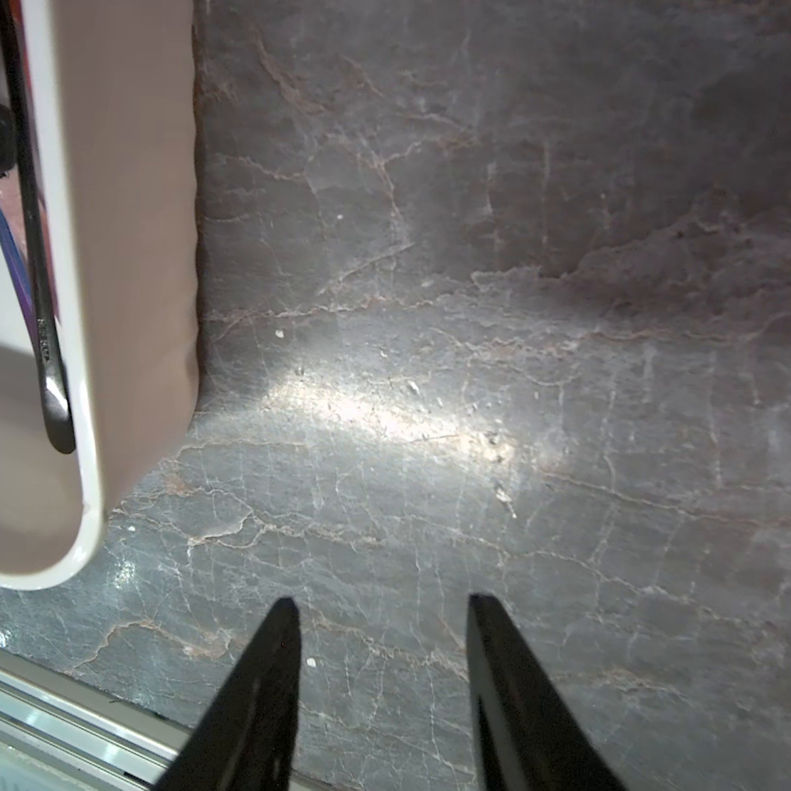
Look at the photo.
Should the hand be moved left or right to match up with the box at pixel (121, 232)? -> left
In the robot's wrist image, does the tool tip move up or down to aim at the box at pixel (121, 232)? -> up
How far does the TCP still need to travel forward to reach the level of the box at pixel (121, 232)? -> 2.2 inches
